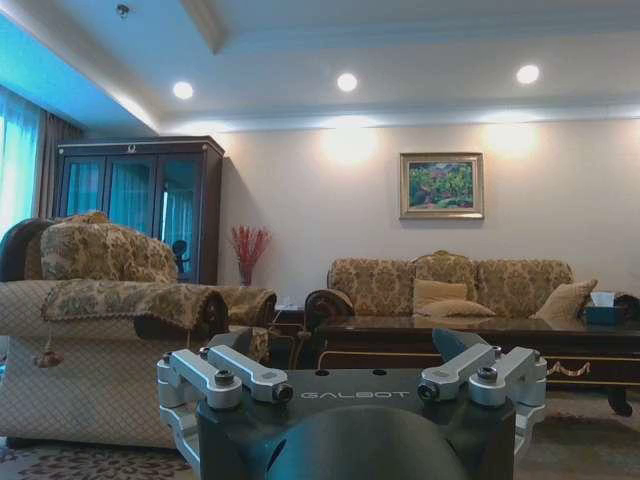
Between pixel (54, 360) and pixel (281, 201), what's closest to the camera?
Pixel (54, 360).
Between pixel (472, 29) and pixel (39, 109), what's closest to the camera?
Pixel (472, 29).
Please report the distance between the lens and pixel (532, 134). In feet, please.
13 ft.
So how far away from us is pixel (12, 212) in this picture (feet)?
12 ft.
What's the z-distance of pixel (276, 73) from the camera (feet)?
11 ft.
